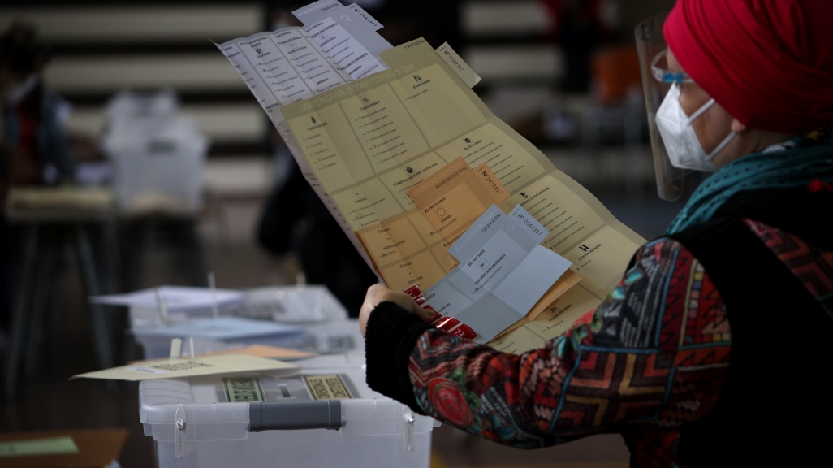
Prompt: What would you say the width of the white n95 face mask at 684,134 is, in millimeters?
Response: 110 millimeters

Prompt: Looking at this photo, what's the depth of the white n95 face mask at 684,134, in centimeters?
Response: 155.1 centimeters

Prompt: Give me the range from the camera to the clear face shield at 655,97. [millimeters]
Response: 1634 millimeters

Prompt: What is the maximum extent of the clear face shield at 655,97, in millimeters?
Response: 245 millimeters

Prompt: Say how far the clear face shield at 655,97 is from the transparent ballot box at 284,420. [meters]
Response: 0.653 meters

